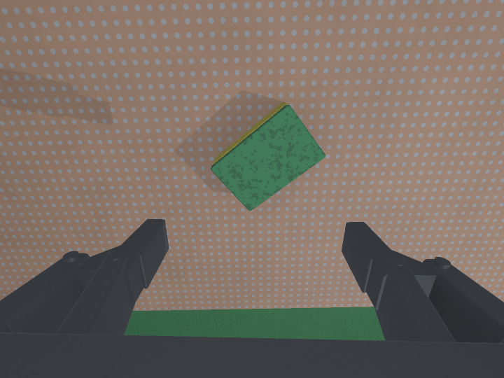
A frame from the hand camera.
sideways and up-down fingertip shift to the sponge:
Right: 10 mm, up: 9 mm
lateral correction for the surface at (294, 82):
Right: 33 mm
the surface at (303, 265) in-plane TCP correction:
Right: 58 mm, down: 136 mm
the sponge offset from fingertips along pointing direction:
107 mm
